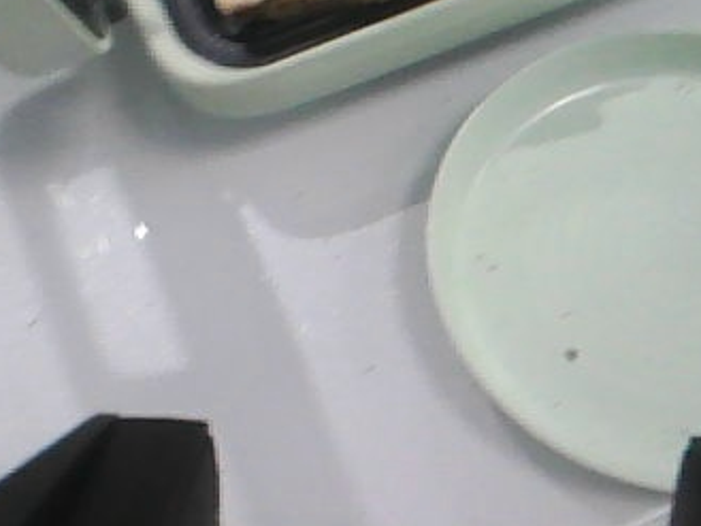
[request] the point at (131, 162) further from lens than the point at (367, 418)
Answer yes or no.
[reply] Yes.
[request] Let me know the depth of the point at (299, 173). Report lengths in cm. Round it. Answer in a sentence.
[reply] Along the camera's viewing axis, the point at (299, 173) is 41 cm out.
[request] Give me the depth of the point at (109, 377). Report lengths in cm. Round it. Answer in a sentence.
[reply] Seen from the camera, the point at (109, 377) lies at a depth of 39 cm.
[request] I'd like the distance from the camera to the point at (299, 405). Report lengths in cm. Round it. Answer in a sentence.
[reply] The camera sees the point at (299, 405) at a depth of 38 cm.
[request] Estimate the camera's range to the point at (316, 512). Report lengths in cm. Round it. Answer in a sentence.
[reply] The distance from the camera to the point at (316, 512) is 36 cm.
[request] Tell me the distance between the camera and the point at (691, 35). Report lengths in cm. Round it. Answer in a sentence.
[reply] The range from the camera to the point at (691, 35) is 39 cm.
